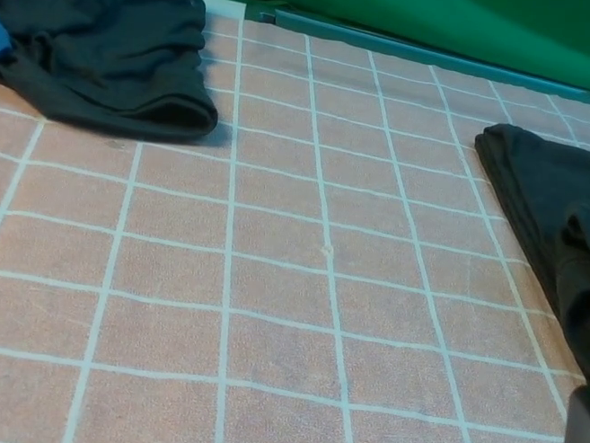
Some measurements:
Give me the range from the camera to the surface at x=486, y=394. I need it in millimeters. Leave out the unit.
331
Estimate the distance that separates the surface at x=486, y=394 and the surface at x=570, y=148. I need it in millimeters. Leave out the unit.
248
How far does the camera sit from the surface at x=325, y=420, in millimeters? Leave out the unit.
295
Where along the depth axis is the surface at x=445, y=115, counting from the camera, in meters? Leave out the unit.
0.550
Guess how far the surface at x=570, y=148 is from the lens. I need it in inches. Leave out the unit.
20.6
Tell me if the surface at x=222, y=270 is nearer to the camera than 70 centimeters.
Yes.
